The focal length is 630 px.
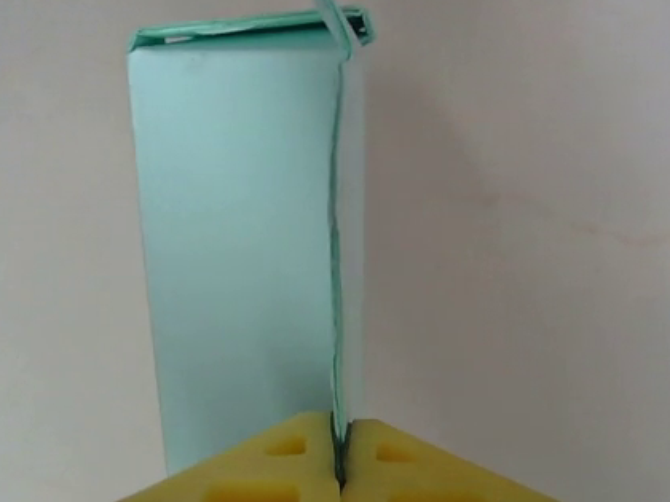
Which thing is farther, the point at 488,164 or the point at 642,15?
the point at 642,15

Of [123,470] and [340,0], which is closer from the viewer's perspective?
[123,470]

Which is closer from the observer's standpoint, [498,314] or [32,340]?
[32,340]

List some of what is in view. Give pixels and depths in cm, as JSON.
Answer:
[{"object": "paper box", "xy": [248, 241], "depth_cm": 10.9}]

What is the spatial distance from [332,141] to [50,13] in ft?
0.57

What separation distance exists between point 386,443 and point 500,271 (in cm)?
23.1

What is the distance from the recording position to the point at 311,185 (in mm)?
106

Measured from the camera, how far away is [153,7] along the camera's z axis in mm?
239

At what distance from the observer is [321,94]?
10.0 cm

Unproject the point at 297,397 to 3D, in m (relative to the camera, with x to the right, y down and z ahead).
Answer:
(-0.006, 0.025, 0.109)

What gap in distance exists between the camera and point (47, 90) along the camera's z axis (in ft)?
0.74

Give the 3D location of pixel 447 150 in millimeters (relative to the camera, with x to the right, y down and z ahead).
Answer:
(52, -47, 289)

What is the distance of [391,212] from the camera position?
0.28 meters

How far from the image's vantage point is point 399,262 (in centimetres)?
28.1

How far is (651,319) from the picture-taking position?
1.115 ft

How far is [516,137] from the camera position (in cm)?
30.3

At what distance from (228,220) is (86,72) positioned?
15.6cm

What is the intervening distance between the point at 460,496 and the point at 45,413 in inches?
7.89
